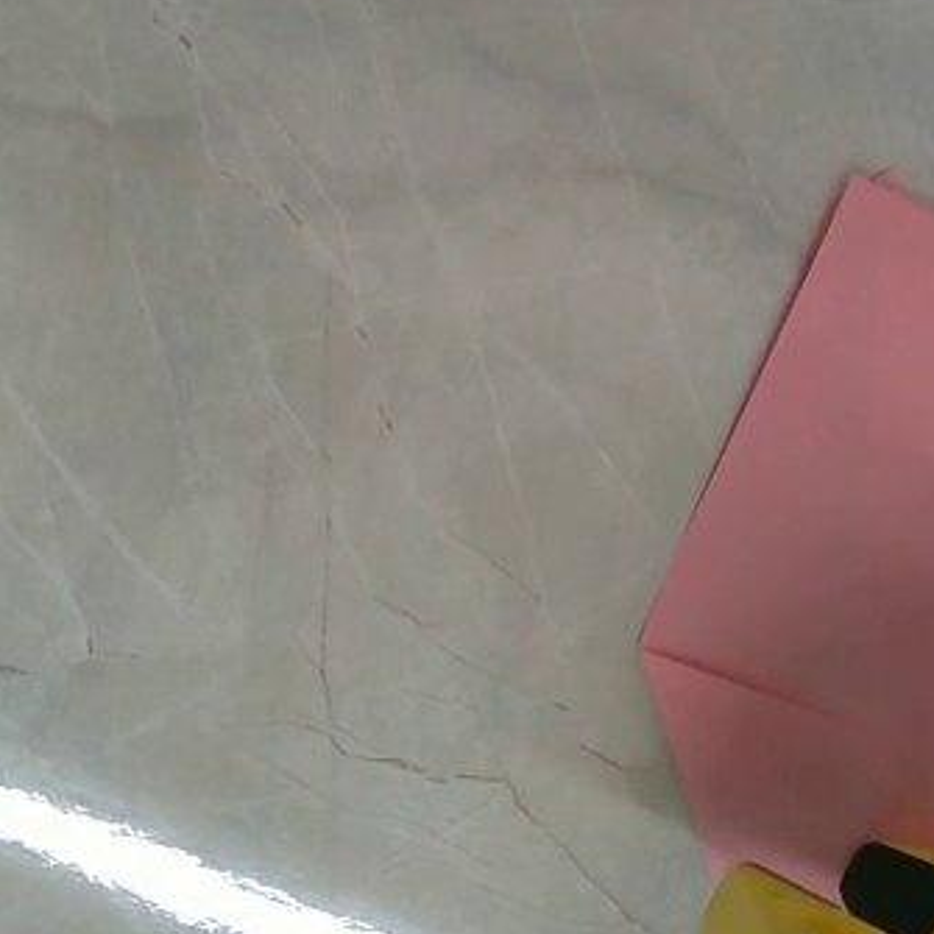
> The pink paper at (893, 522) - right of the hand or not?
yes
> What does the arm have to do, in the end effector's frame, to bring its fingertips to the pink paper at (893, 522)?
right 8.9 cm, down 6.9 cm, forward 12.1 cm
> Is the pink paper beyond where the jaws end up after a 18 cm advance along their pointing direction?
no
